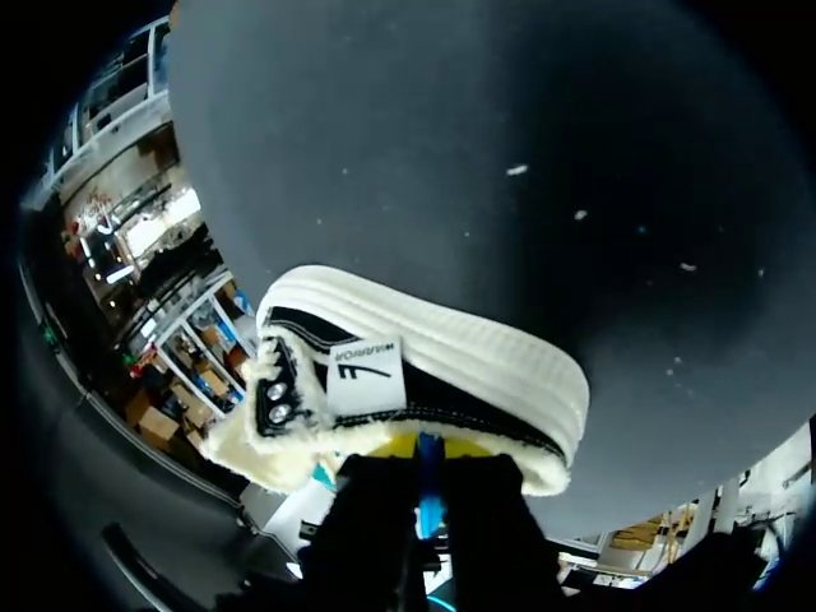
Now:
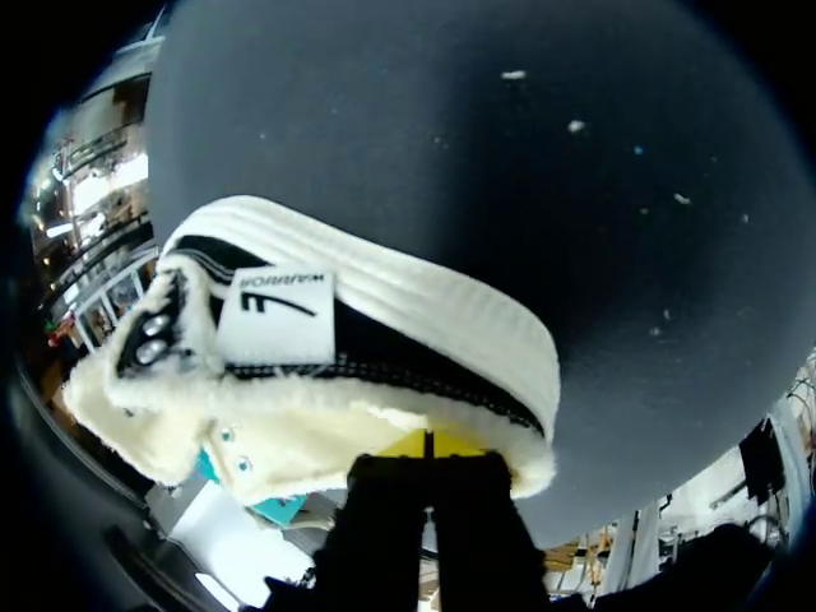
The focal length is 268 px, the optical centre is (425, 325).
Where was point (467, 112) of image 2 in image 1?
[484, 204]
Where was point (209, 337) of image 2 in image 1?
[321, 399]
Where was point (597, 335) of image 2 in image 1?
[619, 371]
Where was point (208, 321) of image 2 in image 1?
[318, 387]
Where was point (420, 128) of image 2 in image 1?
[449, 219]
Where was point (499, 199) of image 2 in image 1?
[525, 276]
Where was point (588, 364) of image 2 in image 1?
[615, 388]
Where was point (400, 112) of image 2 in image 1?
[429, 205]
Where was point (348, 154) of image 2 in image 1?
[397, 239]
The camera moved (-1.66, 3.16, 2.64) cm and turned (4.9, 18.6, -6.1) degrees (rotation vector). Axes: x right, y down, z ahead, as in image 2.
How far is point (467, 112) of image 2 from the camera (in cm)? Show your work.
Same point in image 1: (484, 204)
Lens distortion: too large to triangulate
Depth by eye ≈ 6.1 cm
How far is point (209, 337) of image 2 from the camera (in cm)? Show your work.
Same point in image 1: (321, 399)
Lens distortion: too large to triangulate
Depth by eye ≈ 5.8 cm
